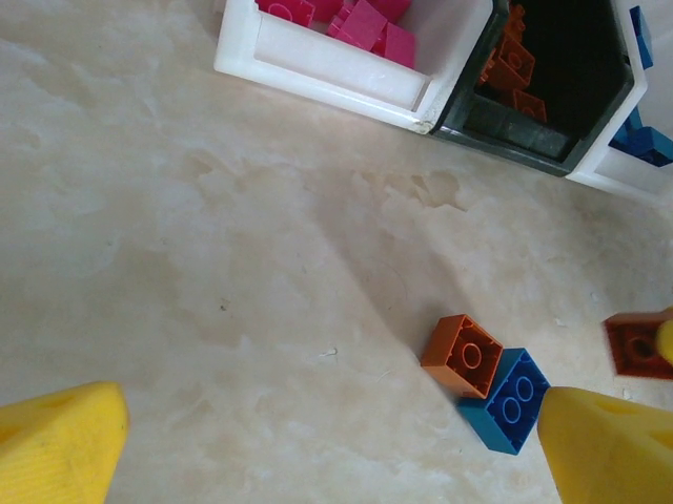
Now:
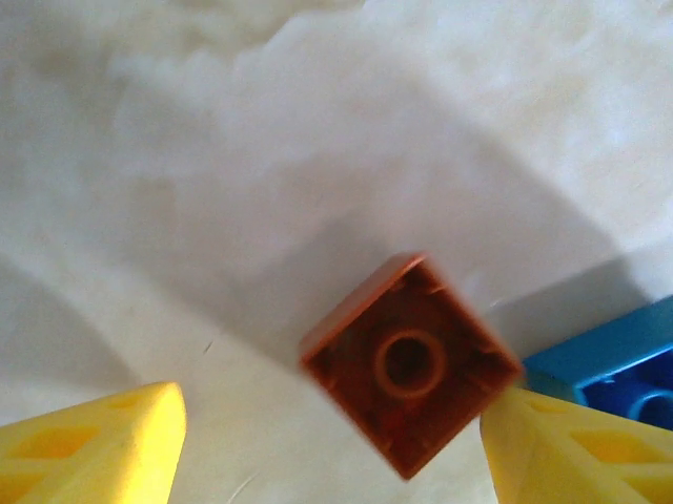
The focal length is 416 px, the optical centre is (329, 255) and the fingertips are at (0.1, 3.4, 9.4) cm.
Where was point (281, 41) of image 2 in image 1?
[440, 209]
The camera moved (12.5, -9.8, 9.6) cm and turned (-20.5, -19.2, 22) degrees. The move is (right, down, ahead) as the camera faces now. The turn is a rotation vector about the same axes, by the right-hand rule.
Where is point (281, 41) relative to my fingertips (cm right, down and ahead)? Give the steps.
Same point in image 1: (440, 209)
Lens distortion: small
With the camera's turn undone = (440, 209) rotated by (20.5, 19.2, -22) degrees = (569, -62)
Disparity in x = 569 - 281 = 288 px
Pixels from centre = 569 - 329 = 240 px
Depth = (focal length · move right - pixels from centre · move ahead) / disparity = (416 · 12.5 - 240 · 9.6) / 288 = (5200 - 2304) / 288 = 2896 / 288 = 10.1 cm
Right of the camera = (x - centre x) · depth / focal length = (281 - 329) · 10.1 / 416 = -1.2 cm
Down from the camera = (y - centre y) · depth / focal length = (41 - 255) · 10.1 / 416 = -5.2 cm
Offset = (right, down, depth) - fingertips = (-1.2, -5.2, 10.1) - (0.1, 3.4, 9.4) = (-1.3, -8.6, 0.7) cm
Would closing now pinch that exact spot? no
